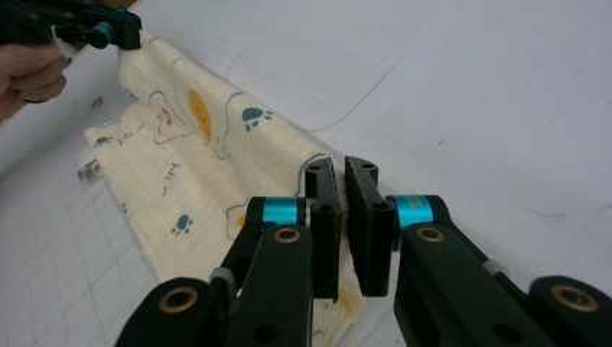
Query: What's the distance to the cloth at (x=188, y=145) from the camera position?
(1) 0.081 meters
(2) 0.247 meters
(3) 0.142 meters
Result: 2
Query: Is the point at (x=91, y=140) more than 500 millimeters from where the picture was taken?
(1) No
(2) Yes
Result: 1
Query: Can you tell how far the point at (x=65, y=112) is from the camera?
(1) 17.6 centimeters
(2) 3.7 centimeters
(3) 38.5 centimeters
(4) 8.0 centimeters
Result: 3
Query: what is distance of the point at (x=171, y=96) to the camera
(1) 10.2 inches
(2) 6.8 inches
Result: 1
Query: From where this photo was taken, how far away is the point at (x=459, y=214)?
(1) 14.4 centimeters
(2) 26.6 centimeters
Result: 1
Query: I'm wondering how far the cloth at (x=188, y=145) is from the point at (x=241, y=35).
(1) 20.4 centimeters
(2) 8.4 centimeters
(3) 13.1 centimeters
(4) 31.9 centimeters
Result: 3
